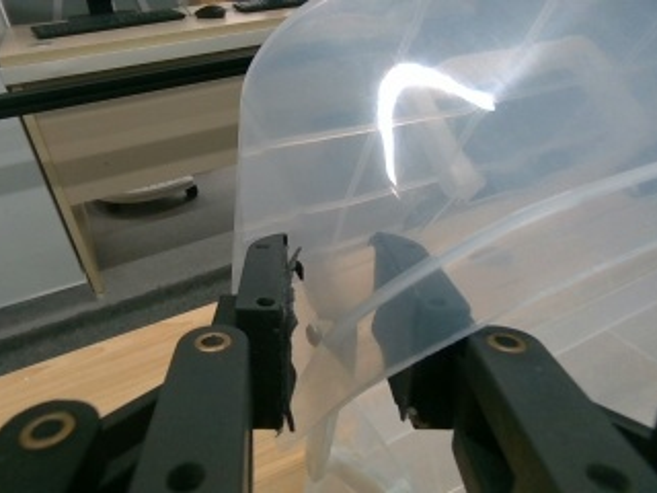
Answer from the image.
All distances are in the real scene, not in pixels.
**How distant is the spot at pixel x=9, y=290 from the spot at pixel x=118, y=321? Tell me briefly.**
Around 33 centimeters, point to point.

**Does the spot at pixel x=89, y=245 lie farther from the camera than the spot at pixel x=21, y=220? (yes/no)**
Yes

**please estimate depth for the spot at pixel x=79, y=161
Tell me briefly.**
Its depth is about 119 centimeters.

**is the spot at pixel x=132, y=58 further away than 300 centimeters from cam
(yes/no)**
No

